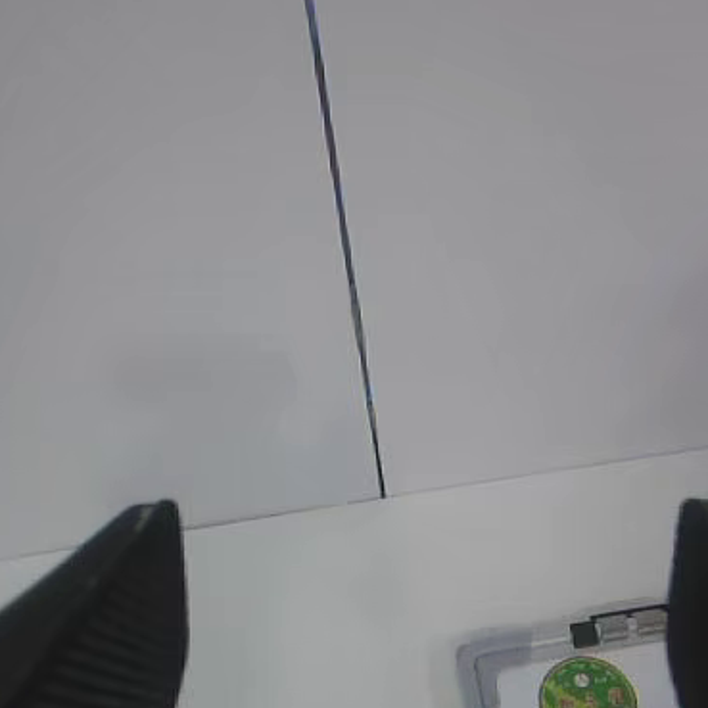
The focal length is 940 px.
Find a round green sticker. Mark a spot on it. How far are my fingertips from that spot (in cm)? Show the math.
Where the fingertips would meet: pixel (426, 568), depth ~ 12.0 cm
Round green sticker: pixel (586, 703), depth ~ 53.3 cm
Forward = object depth - fingertip depth = 53.3 - 12.0 = 41.3 cm
Right of the fingertips ~ 9.7 cm
Down from the fingertips ~ 18.4 cm
Straight-line distance = sqrt(forward**2 + right**2 + down**2) = sqrt(41.3**2 + 9.7**2 + 18.4**2) = 46.2 cm
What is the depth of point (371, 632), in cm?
58.5
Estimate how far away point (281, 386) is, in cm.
57.7
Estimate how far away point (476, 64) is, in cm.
45.5
